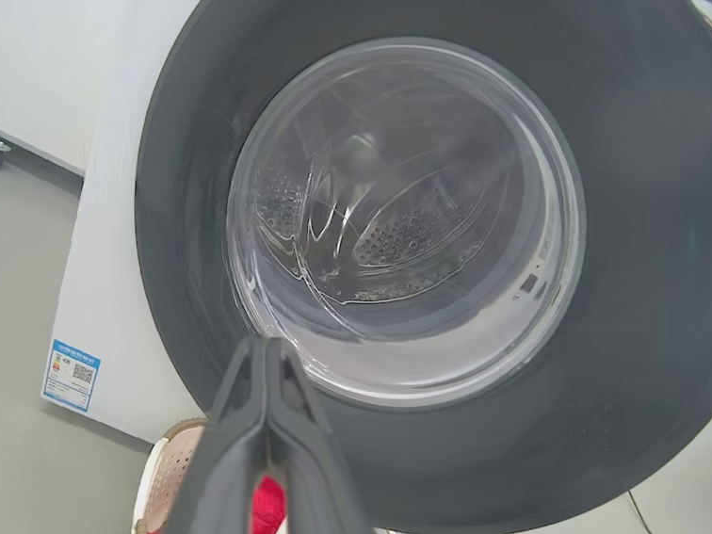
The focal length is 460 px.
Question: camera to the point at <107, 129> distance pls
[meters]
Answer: The camera sees the point at <107, 129> at a depth of 0.360 m.

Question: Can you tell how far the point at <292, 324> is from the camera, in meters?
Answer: Seen from the camera, the point at <292, 324> lies at a depth of 0.479 m.

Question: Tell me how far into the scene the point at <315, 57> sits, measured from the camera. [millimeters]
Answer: The point at <315, 57> is at a depth of 341 mm.

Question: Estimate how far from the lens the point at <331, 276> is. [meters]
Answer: The point at <331, 276> has a depth from the camera of 0.475 m.

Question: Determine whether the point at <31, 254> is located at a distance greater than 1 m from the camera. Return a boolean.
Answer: False

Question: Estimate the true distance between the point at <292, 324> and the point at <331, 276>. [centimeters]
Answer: The straight-line distance between the point at <292, 324> and the point at <331, 276> is 6.4 cm.

